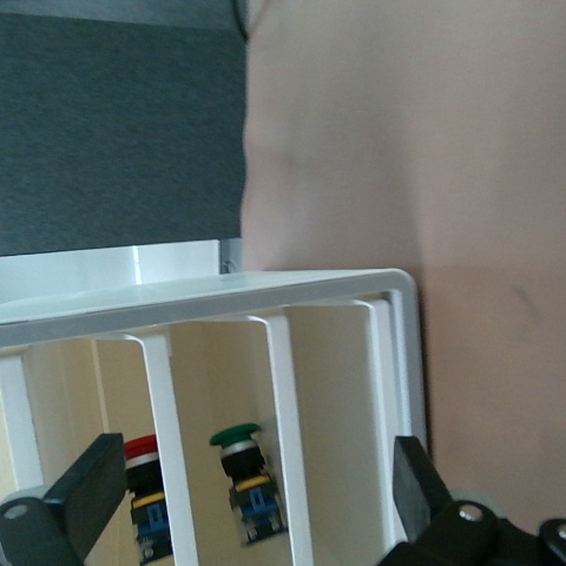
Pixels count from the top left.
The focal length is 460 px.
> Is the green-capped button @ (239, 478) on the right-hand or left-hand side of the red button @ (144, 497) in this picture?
Right.
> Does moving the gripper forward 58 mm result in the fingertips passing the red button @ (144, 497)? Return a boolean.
False
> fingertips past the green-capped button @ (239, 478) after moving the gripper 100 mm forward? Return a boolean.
False
